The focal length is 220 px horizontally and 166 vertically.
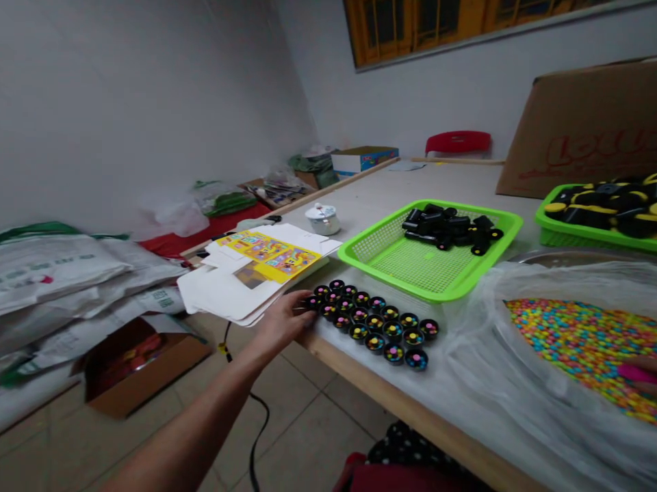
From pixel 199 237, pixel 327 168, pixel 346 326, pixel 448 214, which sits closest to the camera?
pixel 346 326

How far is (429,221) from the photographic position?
48.5 centimetres

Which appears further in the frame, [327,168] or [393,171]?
[327,168]

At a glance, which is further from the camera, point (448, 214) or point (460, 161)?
point (460, 161)

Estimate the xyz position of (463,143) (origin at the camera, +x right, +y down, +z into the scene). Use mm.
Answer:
(924, -940, 1370)

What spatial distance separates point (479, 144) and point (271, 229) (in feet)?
5.255

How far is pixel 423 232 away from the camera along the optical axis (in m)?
0.503

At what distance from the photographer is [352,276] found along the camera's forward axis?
49.1 centimetres

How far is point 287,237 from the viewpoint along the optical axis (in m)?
0.570

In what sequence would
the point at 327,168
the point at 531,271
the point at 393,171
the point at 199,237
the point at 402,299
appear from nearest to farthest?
the point at 531,271
the point at 402,299
the point at 393,171
the point at 199,237
the point at 327,168

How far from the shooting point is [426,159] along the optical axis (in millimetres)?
1135

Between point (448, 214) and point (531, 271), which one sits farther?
point (448, 214)

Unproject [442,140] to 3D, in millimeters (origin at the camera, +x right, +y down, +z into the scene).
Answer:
(794, -984, 1421)

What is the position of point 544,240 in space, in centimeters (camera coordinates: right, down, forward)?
(47.5, -1.6, 41.0)

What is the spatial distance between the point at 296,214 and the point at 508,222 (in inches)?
25.90

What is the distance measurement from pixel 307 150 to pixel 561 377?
2.322 meters

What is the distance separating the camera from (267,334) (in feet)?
1.068

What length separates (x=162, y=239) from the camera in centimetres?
156.9

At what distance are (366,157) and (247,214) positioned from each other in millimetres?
1013

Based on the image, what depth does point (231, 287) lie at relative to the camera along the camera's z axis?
0.464 metres

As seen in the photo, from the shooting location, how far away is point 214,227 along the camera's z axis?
169.4cm

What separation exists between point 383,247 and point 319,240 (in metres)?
0.156

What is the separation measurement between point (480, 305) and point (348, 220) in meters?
0.525
